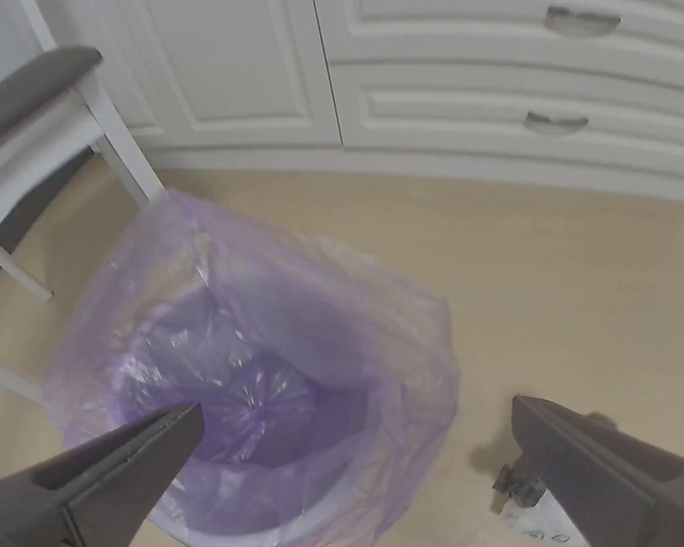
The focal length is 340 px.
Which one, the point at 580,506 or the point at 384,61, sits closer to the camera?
the point at 580,506

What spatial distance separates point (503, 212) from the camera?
59.7cm

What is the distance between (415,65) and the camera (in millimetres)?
475

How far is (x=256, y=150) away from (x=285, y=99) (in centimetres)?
17.3

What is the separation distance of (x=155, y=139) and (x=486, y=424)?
923 mm

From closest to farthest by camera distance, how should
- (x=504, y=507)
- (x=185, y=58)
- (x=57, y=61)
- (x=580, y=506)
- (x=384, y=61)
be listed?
(x=580, y=506)
(x=57, y=61)
(x=504, y=507)
(x=384, y=61)
(x=185, y=58)

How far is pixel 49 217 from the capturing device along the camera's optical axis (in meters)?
0.868

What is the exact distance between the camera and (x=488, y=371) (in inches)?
17.60

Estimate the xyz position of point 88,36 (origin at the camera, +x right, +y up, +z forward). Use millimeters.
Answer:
(-566, 499, 529)

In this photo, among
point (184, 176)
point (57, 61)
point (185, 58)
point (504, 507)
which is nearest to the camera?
point (57, 61)

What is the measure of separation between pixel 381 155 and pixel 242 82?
12.31 inches

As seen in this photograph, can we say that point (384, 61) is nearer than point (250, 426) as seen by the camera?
No

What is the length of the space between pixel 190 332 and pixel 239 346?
0.052 meters

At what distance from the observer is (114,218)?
0.793 metres

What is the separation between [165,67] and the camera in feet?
1.890

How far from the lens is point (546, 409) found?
8.1 cm

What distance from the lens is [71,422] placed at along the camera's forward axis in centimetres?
23.5

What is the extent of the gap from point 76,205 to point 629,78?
1.368 m

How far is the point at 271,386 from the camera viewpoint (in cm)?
34.9

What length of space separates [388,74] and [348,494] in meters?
0.563

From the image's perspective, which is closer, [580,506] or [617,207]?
[580,506]

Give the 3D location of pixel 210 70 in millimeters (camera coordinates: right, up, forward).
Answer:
(-261, 388, 567)

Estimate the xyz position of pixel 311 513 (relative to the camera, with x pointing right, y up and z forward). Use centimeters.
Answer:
(-2.0, -15.6, 19.8)
